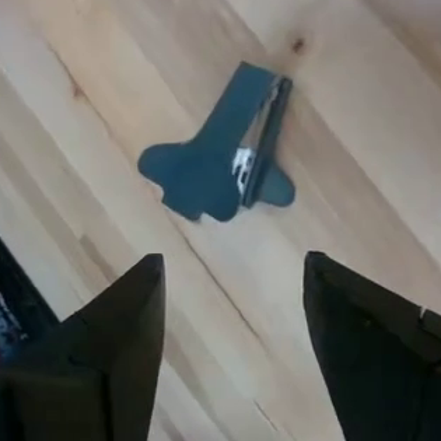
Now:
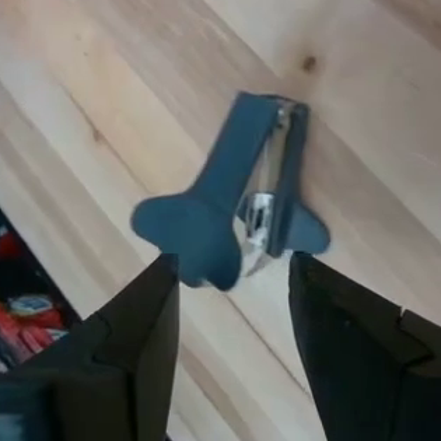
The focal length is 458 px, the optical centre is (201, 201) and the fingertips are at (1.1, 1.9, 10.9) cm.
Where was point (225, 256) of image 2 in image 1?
[224, 197]
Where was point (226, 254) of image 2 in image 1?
[224, 195]
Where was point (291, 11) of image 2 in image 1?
[288, 1]
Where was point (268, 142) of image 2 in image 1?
[261, 106]
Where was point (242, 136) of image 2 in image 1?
[243, 98]
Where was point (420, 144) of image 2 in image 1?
[380, 120]
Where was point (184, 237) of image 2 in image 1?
[187, 179]
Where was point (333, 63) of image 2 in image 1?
[319, 48]
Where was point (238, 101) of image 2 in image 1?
[239, 69]
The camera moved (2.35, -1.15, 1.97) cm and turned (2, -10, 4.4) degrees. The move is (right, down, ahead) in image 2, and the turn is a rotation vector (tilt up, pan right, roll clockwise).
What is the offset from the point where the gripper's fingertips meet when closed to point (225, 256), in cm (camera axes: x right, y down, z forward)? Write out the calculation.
In image 1: (224, 197)
Lens distortion: small
Corrected for the turn = (224, 197) rotated by (-2, 10, -4.4) degrees = (306, 208)
Disparity in x = 306 - 225 = 81 px
Pixels from centre = 306 - 201 = 105 px
Depth = (focal length * move right - pixels from centre * move ahead) / disparity = (458 * 2.35 - 105 * 1.97) / 81 = (1076.3 - 206.85) / 81 = 869.45 / 81 = 10.7 cm
Right of the camera = (x - centre x) * depth / focal length = (225 - 201) * 10.7 / 458 = 0.6 cm
Down from the camera = (y - centre y) * depth / focal length = (256 - 201) * 10.7 / 458 = 1.3 cm
From the fingertips = (right, down, depth) - fingertips = (0.6, 1.3, 10.7) - (1.1, 1.9, 10.9) = (-0.5, -0.6, -0.2) cm
Between the fingers? yes
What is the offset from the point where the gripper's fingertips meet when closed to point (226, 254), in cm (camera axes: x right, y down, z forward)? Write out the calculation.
In image 1: (224, 195)
Lens distortion: small
Corrected for the turn = (224, 195) rotated by (-2, 10, -4.4) degrees = (306, 206)
Disparity in x = 306 - 226 = 80 px
Pixels from centre = 306 - 201 = 105 px
Depth = (focal length * move right - pixels from centre * move ahead) / disparity = (458 * 2.35 - 105 * 1.97) / 80 = (1076.3 - 206.85) / 80 = 869.45 / 80 = 10.9 cm
Right of the camera = (x - centre x) * depth / focal length = (226 - 201) * 10.9 / 458 = 0.6 cm
Down from the camera = (y - centre y) * depth / focal length = (254 - 201) * 10.9 / 458 = 1.3 cm
From the fingertips = (right, down, depth) - fingertips = (0.6, 1.3, 10.9) - (1.1, 1.9, 10.9) = (-0.5, -0.6, 0.0) cm
Between the fingers? yes
